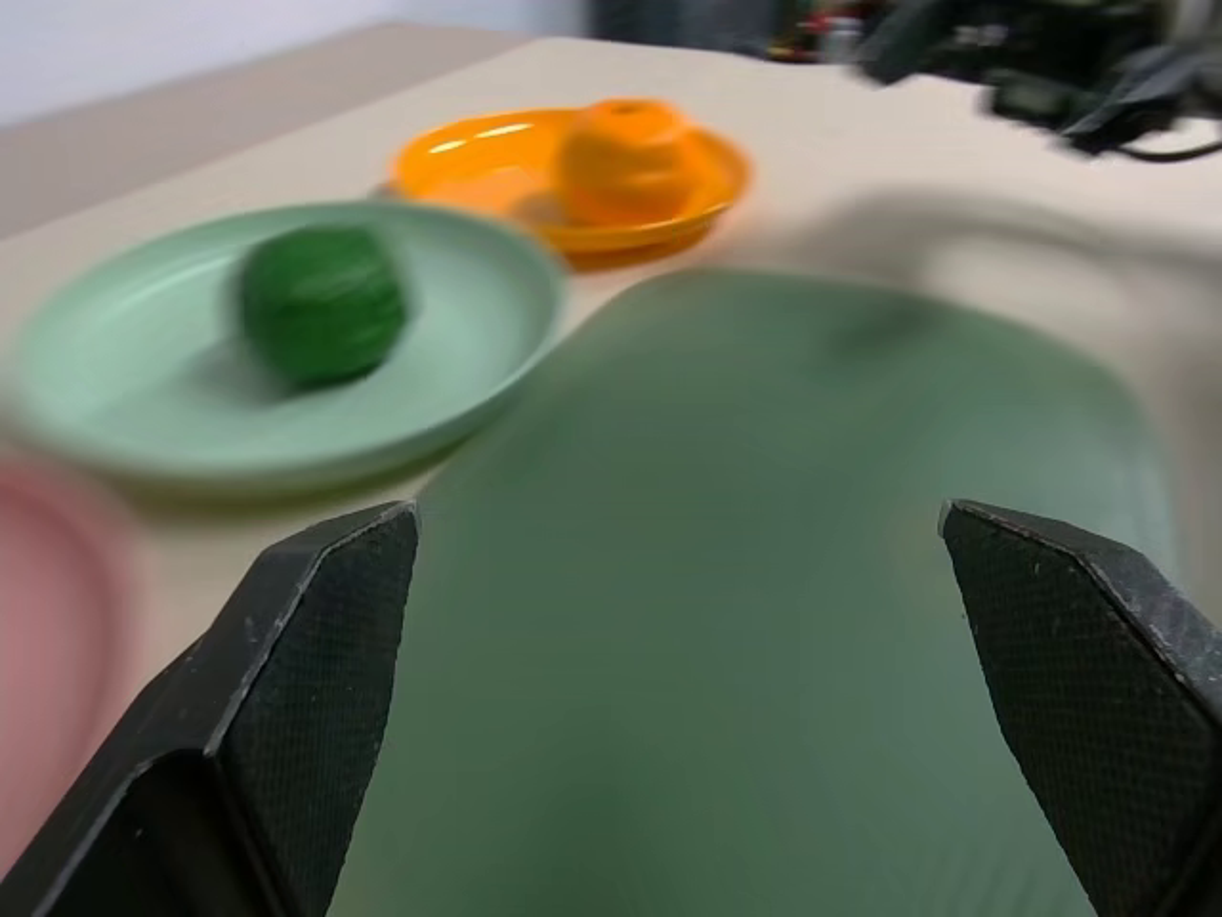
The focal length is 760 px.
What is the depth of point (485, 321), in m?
0.306
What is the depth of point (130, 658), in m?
0.173
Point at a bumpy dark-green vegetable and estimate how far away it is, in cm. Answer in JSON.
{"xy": [319, 297], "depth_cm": 24.8}
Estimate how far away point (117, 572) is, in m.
0.189
